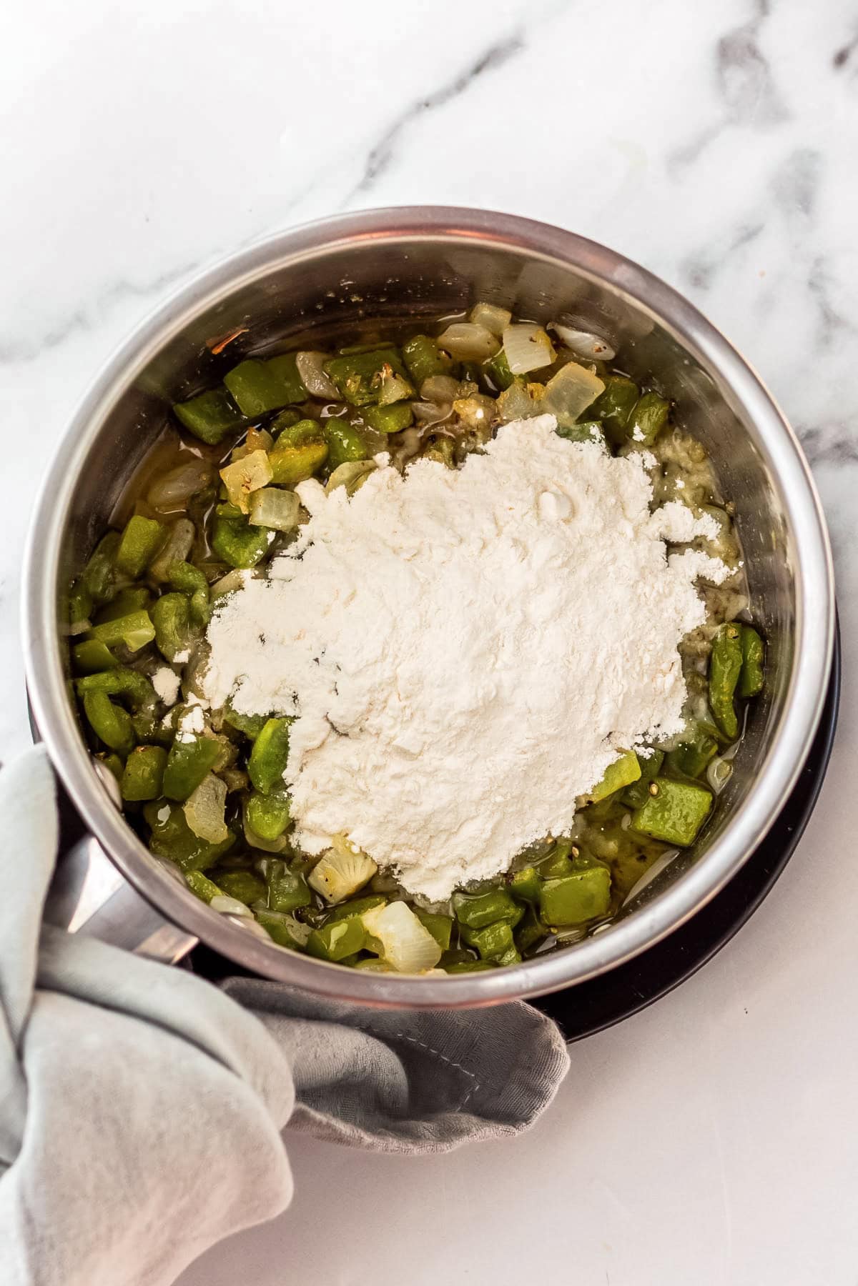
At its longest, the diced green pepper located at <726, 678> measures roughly 0.031 metres.
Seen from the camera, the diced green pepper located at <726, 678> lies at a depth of 0.408 metres.
